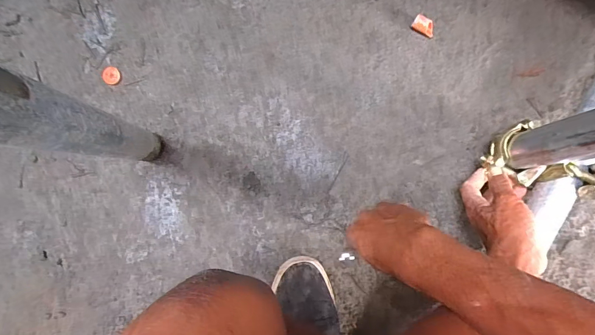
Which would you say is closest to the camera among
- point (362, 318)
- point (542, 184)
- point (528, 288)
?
point (528, 288)

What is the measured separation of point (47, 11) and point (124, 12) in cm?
13.0

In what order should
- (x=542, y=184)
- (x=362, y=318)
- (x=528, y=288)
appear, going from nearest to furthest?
1. (x=528, y=288)
2. (x=542, y=184)
3. (x=362, y=318)

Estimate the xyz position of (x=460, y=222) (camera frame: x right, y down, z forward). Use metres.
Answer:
(0.241, 0.082, 0.549)

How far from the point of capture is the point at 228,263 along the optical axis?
0.56m

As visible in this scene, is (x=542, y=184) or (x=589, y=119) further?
(x=542, y=184)

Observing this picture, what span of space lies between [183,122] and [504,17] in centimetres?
51.2

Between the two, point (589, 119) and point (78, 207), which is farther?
point (78, 207)

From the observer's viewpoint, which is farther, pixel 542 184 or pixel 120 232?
pixel 120 232

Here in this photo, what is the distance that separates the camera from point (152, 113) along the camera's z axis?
580 millimetres

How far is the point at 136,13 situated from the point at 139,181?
0.27 m

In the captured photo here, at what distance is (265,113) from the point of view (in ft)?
1.88

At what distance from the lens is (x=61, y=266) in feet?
1.91

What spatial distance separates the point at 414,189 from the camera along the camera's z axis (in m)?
0.56

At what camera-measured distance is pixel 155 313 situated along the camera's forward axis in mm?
186

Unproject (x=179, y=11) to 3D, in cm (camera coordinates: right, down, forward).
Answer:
(-19.0, -25.0, 58.7)

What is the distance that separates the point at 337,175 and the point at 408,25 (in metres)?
0.25

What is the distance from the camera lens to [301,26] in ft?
1.87

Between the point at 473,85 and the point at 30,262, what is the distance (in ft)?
2.43

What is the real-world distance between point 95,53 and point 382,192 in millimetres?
510

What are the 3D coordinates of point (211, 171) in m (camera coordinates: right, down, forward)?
(-0.136, 0.006, 0.576)

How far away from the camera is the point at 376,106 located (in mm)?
562

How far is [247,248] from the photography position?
1.829ft
